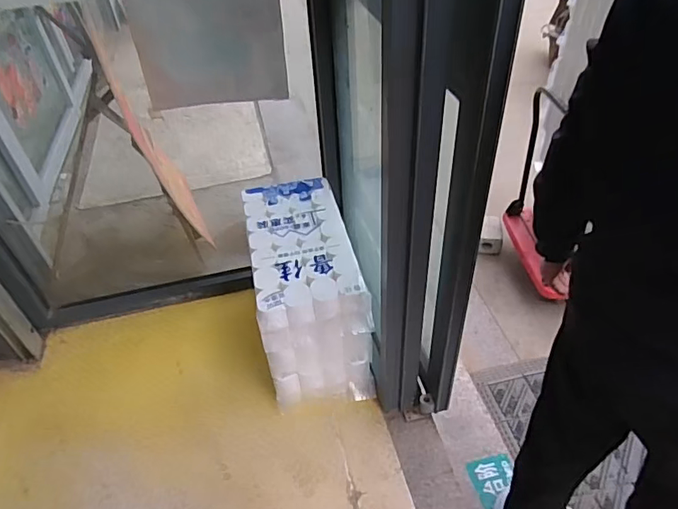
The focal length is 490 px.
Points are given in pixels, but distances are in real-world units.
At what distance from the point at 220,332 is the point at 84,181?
1.180 meters

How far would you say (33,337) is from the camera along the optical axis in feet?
5.647

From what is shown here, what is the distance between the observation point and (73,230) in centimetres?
219.3

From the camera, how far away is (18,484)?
56.37 inches

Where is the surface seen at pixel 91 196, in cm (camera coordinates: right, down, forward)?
(-118.9, -27.6, 236.0)

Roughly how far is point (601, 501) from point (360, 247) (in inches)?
43.59

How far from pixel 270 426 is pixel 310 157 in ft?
4.467

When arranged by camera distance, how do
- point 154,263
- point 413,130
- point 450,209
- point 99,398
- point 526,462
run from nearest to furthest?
point 413,130
point 450,209
point 526,462
point 99,398
point 154,263

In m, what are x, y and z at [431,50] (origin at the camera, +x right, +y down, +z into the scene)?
(0.146, -0.324, 0.780)

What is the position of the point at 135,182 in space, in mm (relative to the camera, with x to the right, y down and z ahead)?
(-993, -353, 2406)

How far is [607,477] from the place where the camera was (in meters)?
1.592

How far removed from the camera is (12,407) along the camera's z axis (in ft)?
5.236

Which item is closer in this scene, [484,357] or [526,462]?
[526,462]

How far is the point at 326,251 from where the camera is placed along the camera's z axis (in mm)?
1431

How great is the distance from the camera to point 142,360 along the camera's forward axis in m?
1.736

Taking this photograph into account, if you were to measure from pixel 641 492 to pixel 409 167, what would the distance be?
985 mm

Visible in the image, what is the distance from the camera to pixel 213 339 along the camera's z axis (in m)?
1.760

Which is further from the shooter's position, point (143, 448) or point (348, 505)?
point (143, 448)

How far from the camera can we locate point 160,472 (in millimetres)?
1440

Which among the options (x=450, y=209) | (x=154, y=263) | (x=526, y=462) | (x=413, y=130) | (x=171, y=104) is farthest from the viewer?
(x=154, y=263)

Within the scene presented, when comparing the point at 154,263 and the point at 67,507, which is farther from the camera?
the point at 154,263

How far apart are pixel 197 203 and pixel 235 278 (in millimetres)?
408

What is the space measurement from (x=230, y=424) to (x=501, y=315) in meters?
1.215
